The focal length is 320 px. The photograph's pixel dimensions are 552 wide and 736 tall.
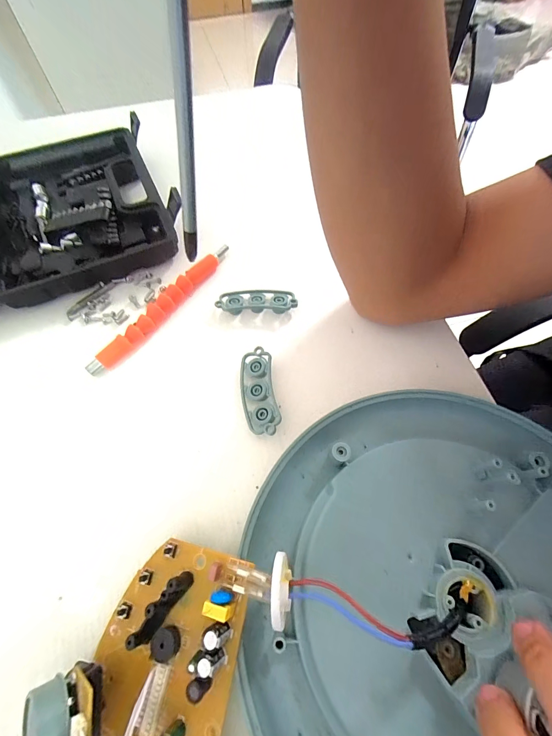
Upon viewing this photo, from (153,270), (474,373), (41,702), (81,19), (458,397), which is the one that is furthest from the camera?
(81,19)

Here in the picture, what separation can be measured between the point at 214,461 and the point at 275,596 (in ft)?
0.343

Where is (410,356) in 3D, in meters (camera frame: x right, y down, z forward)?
(0.114, -0.010, 0.272)

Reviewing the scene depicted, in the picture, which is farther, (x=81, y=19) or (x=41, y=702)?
(x=81, y=19)

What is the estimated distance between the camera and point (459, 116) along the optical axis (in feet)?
5.734

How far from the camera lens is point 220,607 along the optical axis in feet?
0.535

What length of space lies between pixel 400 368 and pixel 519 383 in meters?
0.445

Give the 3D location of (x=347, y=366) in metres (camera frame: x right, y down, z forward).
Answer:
(0.060, -0.002, 0.270)

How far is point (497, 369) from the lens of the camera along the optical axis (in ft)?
1.915

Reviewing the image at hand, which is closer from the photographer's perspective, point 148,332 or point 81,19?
point 148,332

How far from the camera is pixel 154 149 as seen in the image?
1.266 feet

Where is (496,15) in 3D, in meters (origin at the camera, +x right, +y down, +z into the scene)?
(1.193, -1.905, 1.736)

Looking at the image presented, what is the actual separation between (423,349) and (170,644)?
0.263 m

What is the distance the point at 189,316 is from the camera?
0.953ft

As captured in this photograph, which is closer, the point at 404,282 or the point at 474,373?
the point at 404,282

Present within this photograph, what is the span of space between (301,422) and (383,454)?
0.063 metres

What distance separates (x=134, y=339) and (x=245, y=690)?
0.238 metres

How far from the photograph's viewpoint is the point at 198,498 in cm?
22.9

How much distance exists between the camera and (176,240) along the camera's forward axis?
1.012 ft

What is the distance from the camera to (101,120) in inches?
17.59

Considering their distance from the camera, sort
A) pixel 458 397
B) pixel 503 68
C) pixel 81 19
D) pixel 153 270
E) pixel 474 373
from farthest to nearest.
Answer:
pixel 503 68
pixel 81 19
pixel 153 270
pixel 474 373
pixel 458 397

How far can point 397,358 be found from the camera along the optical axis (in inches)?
10.74

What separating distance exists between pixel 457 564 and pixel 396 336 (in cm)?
17.0
